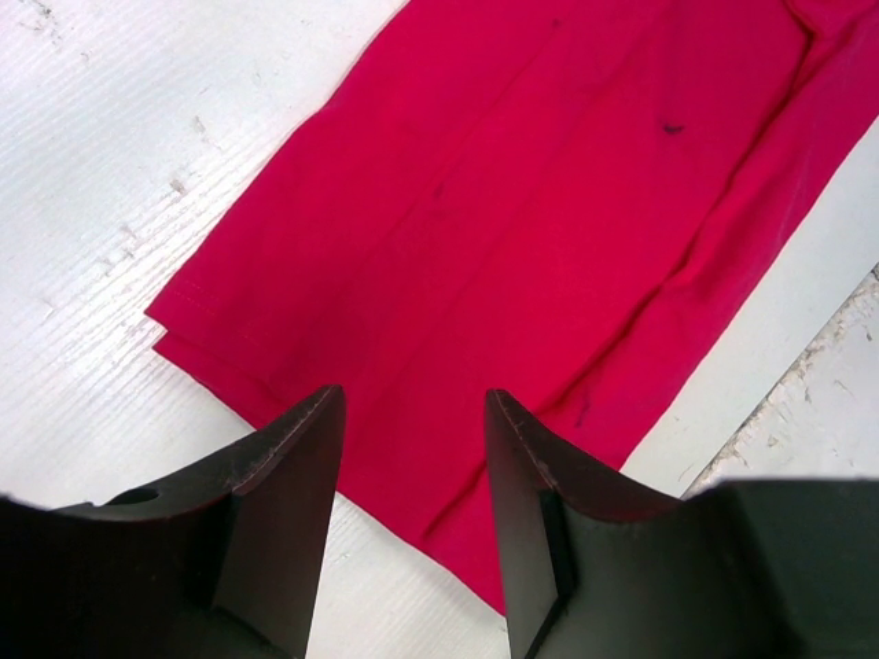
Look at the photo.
What is the forward (approach-axis) distance from the jaw tips to the crimson cloth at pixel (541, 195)? No need to be exact.
Approximately 6 inches.
is it lined up with the crimson cloth within 1.4 inches or not
No.
